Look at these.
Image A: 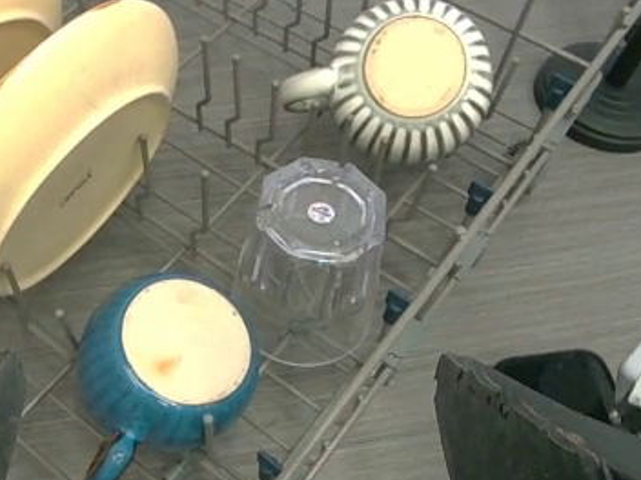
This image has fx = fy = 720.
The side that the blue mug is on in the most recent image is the left.
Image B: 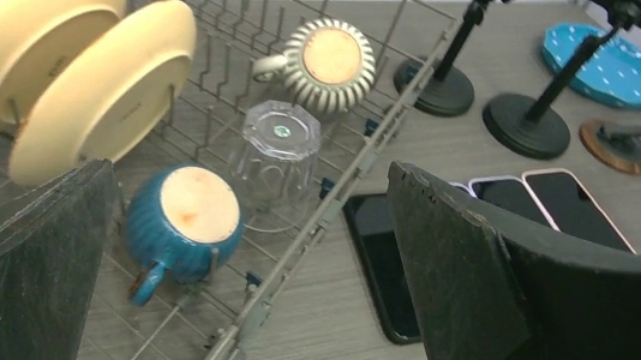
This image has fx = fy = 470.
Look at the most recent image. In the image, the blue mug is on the left.
